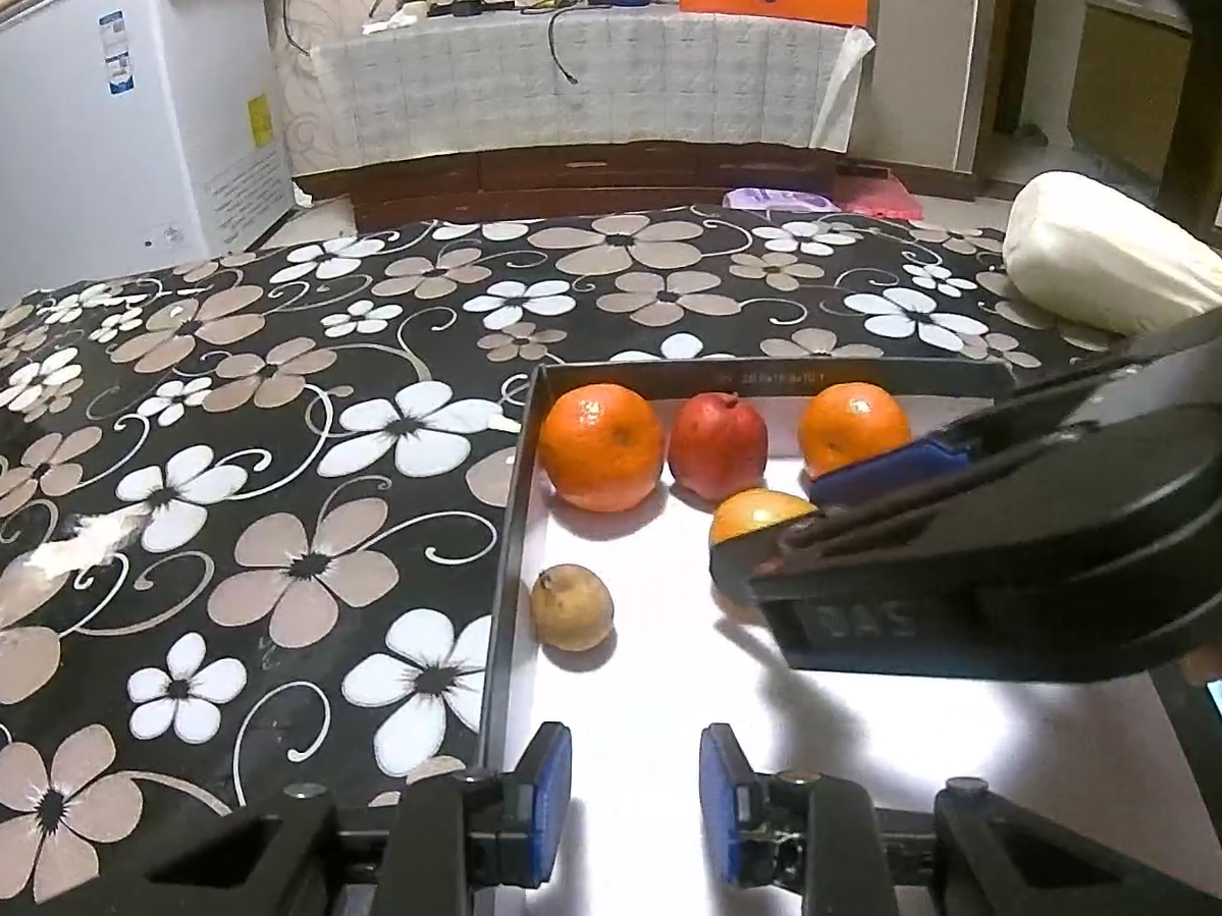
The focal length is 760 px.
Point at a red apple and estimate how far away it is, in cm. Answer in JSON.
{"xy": [720, 437], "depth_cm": 24.4}
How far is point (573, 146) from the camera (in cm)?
153.4
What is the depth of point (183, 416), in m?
0.32
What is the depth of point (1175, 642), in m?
0.07
